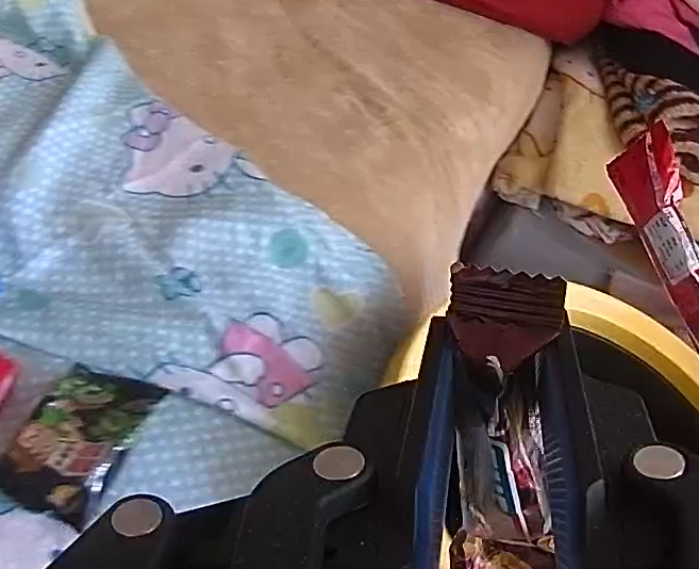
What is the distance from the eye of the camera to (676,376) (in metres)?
0.400

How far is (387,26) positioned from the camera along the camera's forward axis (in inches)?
25.04

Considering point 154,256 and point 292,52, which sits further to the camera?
point 292,52

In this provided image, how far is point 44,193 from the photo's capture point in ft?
1.059

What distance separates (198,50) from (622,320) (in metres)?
0.378

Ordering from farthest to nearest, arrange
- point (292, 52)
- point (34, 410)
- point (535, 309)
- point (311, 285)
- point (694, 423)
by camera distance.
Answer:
1. point (292, 52)
2. point (694, 423)
3. point (311, 285)
4. point (34, 410)
5. point (535, 309)

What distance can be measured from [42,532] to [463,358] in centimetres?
20.0

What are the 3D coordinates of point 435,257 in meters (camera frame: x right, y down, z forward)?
(0.064, -0.020, 0.486)

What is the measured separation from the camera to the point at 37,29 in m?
0.397

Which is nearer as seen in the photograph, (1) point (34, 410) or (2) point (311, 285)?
(1) point (34, 410)

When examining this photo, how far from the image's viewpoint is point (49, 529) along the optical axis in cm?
22.5

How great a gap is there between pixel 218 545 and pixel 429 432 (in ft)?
0.110

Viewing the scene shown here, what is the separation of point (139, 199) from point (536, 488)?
296 millimetres

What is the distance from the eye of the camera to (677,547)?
0.063m

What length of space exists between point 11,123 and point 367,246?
236 millimetres

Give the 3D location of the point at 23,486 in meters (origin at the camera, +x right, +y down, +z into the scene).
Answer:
(-0.126, 0.079, 0.220)

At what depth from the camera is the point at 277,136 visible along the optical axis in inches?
17.79

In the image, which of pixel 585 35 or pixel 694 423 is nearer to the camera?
pixel 694 423

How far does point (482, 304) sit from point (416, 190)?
37.4cm

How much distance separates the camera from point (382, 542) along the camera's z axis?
0.243ft

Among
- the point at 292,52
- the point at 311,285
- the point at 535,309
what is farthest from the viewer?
the point at 292,52

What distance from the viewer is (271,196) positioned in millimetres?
361

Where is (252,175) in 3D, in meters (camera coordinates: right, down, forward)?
(-0.056, -0.060, 0.366)
